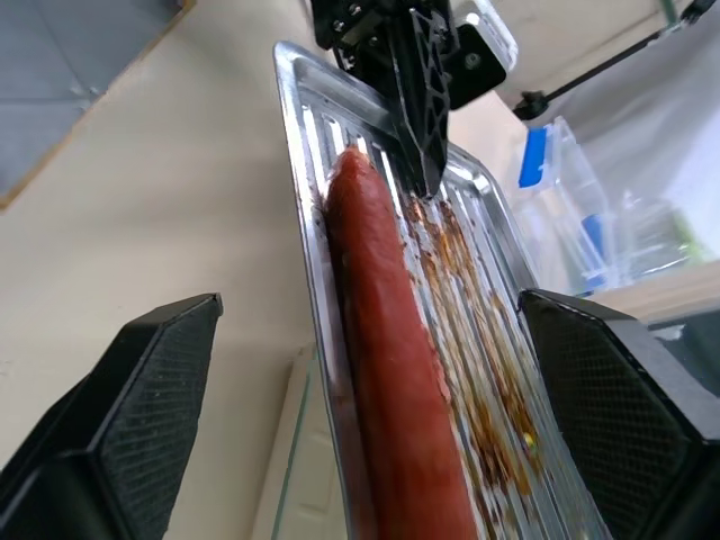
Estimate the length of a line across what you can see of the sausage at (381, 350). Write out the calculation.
Actual size ≈ 1.8 cm
Endpoints: (351, 357), (427, 341)
Apparent size = √((427 - 351)² + (357 - 341)²) = 78 px
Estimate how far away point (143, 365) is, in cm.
6.5
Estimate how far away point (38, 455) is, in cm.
5.4
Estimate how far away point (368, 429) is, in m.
0.09
